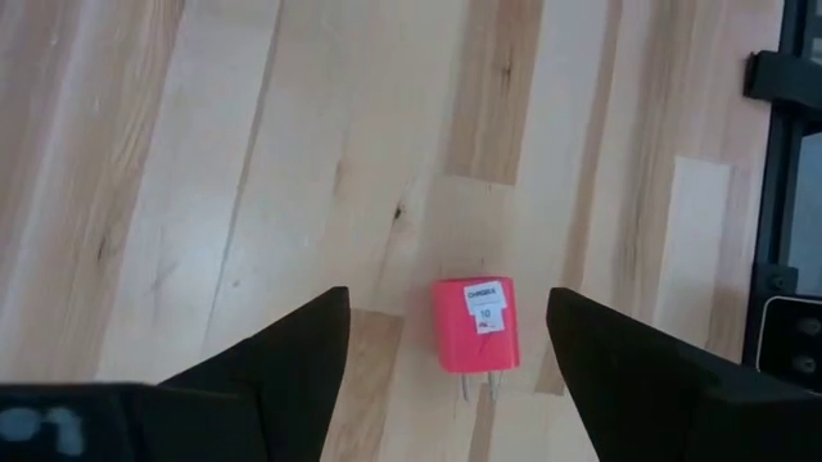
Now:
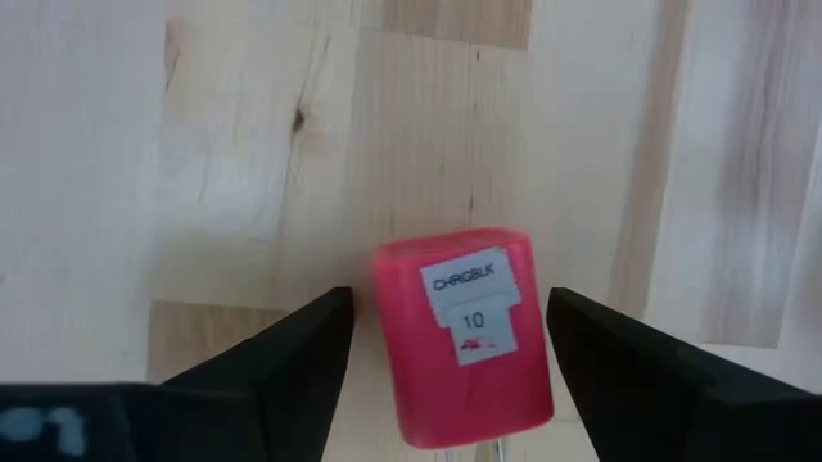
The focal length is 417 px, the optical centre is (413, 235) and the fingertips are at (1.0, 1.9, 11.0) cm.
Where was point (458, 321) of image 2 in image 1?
[478, 313]
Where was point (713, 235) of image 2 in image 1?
[611, 291]
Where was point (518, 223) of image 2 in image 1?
[506, 272]
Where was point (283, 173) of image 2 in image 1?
[386, 240]
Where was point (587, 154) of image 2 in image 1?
[543, 240]
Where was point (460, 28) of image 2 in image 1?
[482, 174]
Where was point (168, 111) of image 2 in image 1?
[334, 205]
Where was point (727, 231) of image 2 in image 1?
[618, 289]
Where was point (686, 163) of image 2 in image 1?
[596, 249]
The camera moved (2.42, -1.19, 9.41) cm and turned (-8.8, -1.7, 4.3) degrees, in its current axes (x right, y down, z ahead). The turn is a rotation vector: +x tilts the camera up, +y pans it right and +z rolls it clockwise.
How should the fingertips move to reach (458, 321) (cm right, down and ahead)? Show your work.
Same point in image 1: (478, 313)
Lens distortion: small
Without the rotation = (478, 313) rotated by (8.8, 1.7, -4.3) degrees = (493, 243)
Parallax in y = 243 − 321 = -78 px
Pixels from centre = 243 − 235 = 8 px
Depth = (focal length × move down − pixels from centre × move ahead) ÷ parallax = (417 × (-1.19) − 8 × 9.41) ÷ (-78) = (-496.23 − 75.28) ÷ (-78) = -571.51 ÷ (-78) = 7.3 cm
Right of the camera = (x − centre x) × depth ÷ focal length = (458 − 413) × 7.3 ÷ 417 = 0.8 cm
Down from the camera = (y − centre y) × depth ÷ focal length = (321 − 235) × 7.3 ÷ 417 = 1.5 cm
From the fingertips = (right, down, depth) − fingertips = (0.8, 1.5, 7.3) − (1.0, 1.9, 11.0) = (-0.2, -0.4, -3.7) cm
If I closed now, would that point be between the fingertips? maybe
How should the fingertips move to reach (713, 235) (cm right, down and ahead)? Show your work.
Same point in image 1: (611, 291)
Lens distortion: small
Without the rotation = (611, 291) rotated by (8.8, 1.7, -4.3) degrees = (626, 211)
Parallax in x = 626 − 713 = -87 px
Pixels from centre = 626 − 413 = 213 px
Depth = (focal length × move right − pixels from centre × move ahead) ÷ parallax = (417 × 2.42 − 213 × 9.41) ÷ (-87) = (1009.14 − 2004.33) ÷ (-87) = -995.19 ÷ (-87) = 11.4 cm
Right of the camera = (x − centre x) × depth ÷ focal length = (713 − 413) × 11.4 ÷ 417 = 8.2 cm
Down from the camera = (y − centre y) × depth ÷ focal length = (235 − 235) × 11.4 ÷ 417 = 0.0 cm
From the fingertips = (right, down, depth) − fingertips = (8.2, 0.0, 11.4) − (1.0, 1.9, 11.0) = (7.2, -1.9, 0.4) cm
If I closed now, would that point be between the fingertips? no
